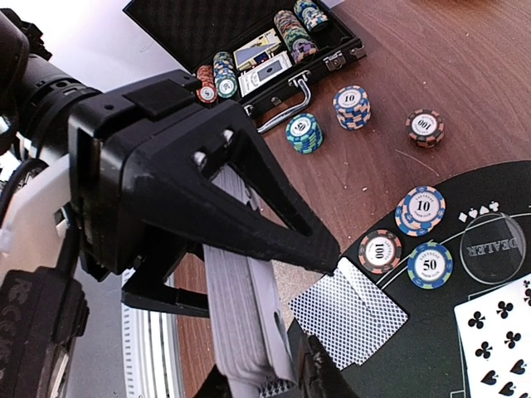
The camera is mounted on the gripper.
(1) Do we move right or left to line up with the metal handle @ 299,80?
Solution: Right.
(2) What is the projected distance from the fingertips to the metal handle @ 299,80 along the approach direction, in centimeters?
Solution: 32.8 centimeters.
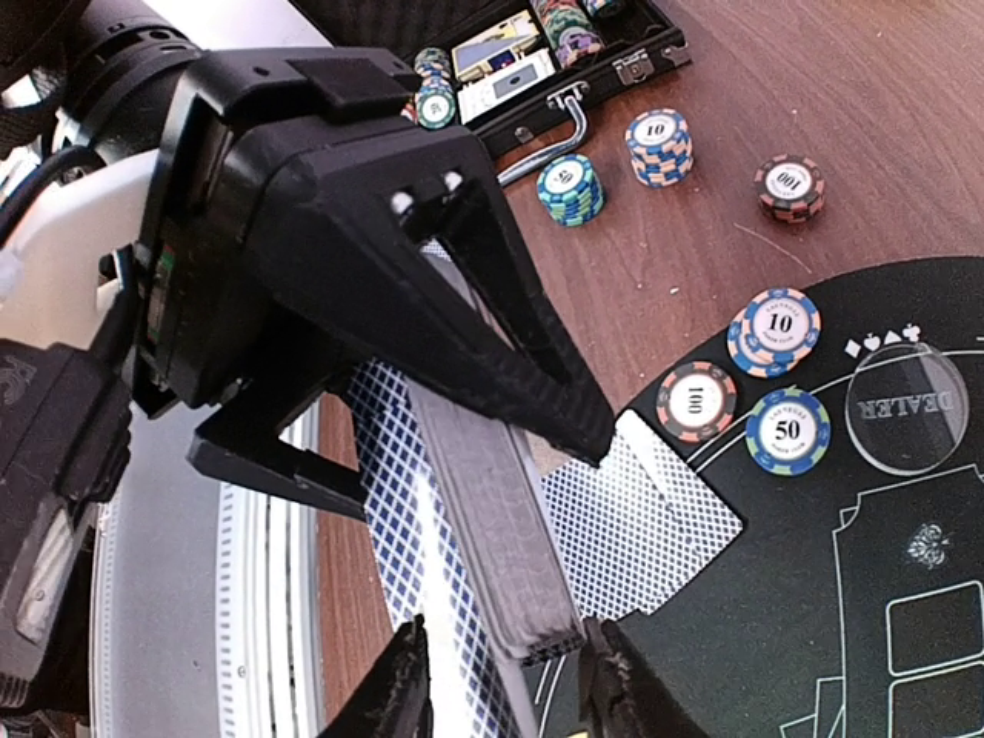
(3) Do we move right or left to line up with the case @ 648,46?
Solution: Right.
(4) What is the projected distance from the fingertips to the case @ 648,46 along the approach direction, in centimeters?
Solution: 32.6 centimeters.
